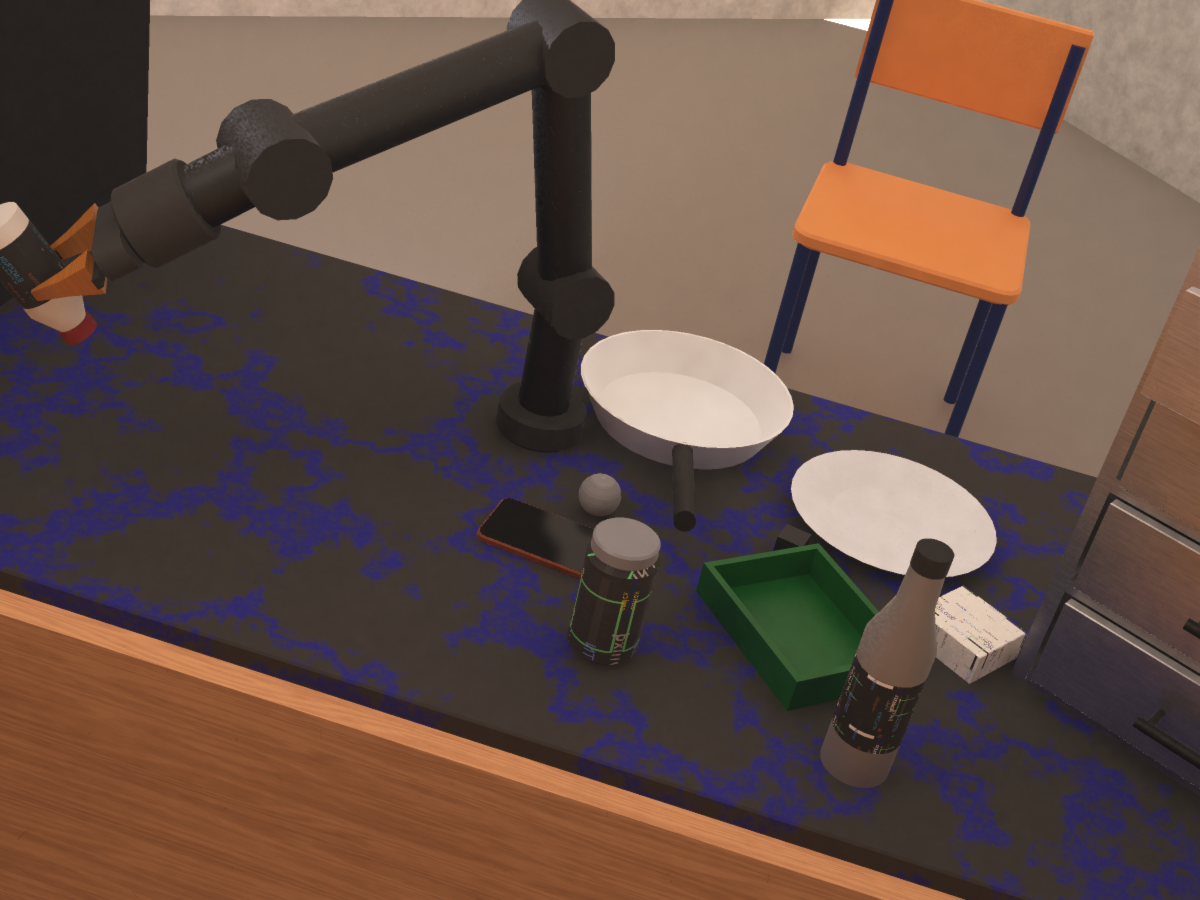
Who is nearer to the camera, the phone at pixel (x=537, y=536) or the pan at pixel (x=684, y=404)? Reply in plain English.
Between the pan at pixel (x=684, y=404) and the phone at pixel (x=537, y=536), the nearer to the camera turns out to be the phone.
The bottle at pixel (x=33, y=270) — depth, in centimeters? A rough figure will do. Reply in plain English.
The camera sees the bottle at pixel (x=33, y=270) at a depth of 124 cm.
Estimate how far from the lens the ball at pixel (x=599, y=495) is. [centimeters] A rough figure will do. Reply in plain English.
The estimated depth of the ball at pixel (x=599, y=495) from the camera is 151 cm.
